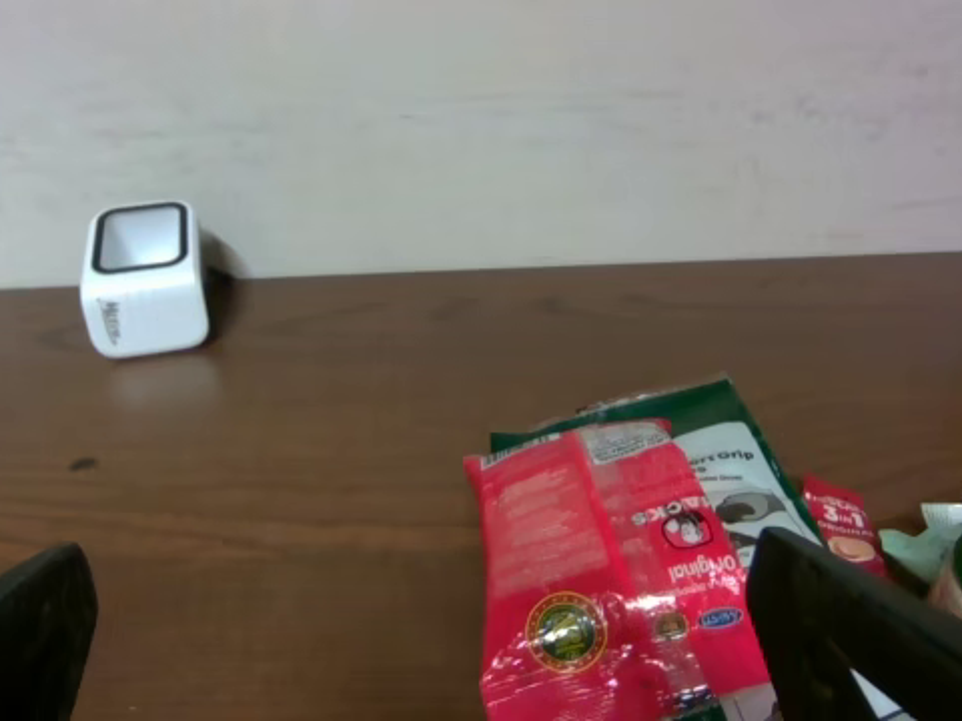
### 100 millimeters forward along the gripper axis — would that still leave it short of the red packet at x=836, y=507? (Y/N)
Y

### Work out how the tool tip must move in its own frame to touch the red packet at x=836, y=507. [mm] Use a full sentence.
Measured from the fingertips in the gripper's own frame, the red packet at x=836, y=507 lies 208 millimeters to the right, 126 millimeters down and 186 millimeters forward.

